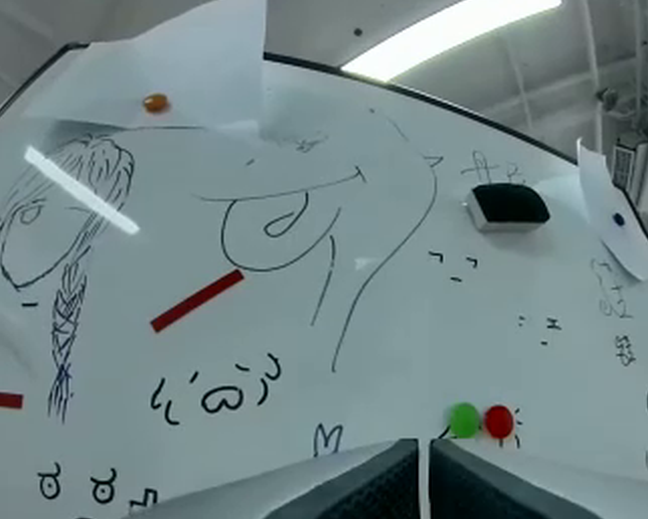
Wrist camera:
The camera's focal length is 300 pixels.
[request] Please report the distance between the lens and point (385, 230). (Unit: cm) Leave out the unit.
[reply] 31
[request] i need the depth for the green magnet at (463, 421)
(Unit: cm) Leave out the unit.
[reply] 21
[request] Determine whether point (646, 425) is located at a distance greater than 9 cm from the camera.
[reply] Yep.
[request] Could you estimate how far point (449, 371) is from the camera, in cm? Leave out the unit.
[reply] 24
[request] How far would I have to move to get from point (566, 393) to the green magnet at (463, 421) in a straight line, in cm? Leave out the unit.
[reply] 14
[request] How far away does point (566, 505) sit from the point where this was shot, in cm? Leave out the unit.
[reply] 4
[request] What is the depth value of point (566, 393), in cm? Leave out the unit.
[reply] 23
